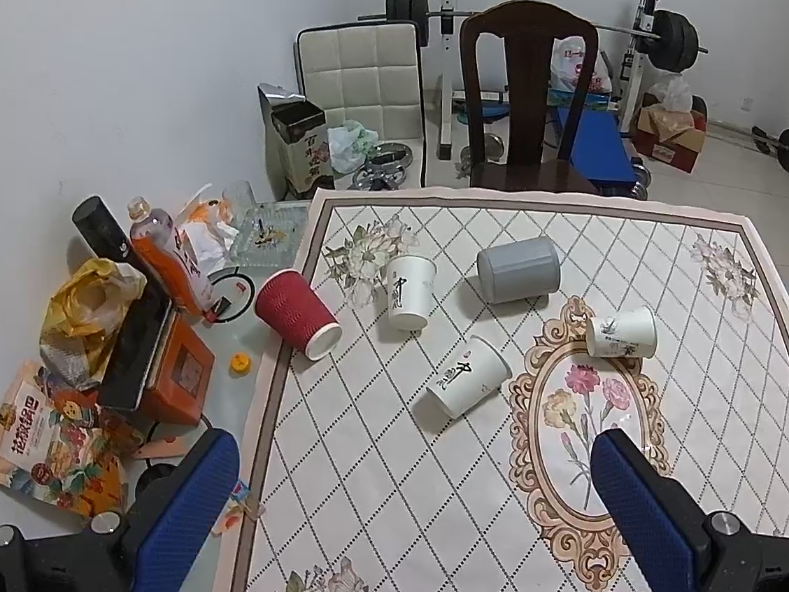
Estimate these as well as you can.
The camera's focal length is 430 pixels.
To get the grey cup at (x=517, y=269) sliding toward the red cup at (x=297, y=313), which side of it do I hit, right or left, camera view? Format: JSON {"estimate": "right"}
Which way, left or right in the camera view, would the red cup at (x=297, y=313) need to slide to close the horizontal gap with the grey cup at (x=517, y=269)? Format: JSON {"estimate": "right"}
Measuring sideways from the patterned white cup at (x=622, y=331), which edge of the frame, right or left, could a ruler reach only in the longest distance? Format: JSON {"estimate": "left"}
